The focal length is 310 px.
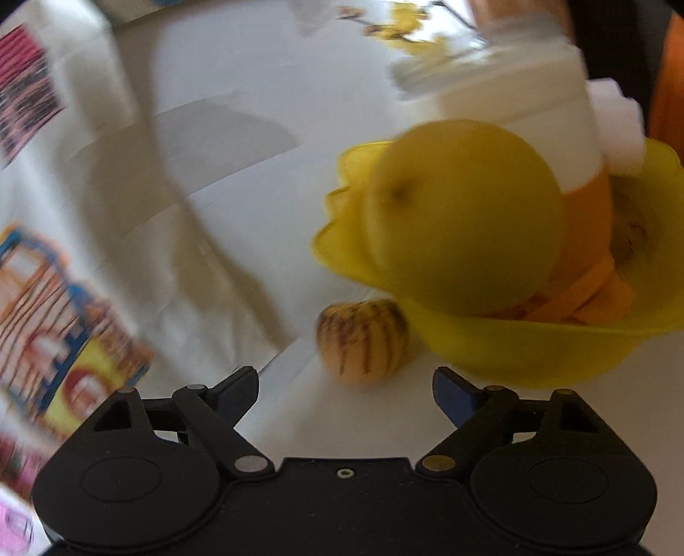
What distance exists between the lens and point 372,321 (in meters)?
0.165

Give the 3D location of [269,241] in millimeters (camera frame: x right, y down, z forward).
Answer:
(-43, -31, 178)

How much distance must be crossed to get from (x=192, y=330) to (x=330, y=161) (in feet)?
0.423

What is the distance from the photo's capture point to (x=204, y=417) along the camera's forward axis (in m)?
0.071

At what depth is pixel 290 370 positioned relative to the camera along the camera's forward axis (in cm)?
20.5

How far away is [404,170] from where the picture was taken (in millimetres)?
63

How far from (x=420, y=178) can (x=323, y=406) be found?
0.159 meters

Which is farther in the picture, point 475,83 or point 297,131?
point 297,131

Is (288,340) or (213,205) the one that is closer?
(213,205)

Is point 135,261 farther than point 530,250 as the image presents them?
Yes

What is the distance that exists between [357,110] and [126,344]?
19.6cm

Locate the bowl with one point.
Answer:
[535, 347]

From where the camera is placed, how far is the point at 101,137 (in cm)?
9.5

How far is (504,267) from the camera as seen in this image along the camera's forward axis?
0.063 meters

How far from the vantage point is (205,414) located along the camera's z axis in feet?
0.238

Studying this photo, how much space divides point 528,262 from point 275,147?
14.9 cm

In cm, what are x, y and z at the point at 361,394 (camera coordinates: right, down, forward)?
(1.0, 6.0, 18.4)

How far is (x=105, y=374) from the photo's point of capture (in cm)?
11.8
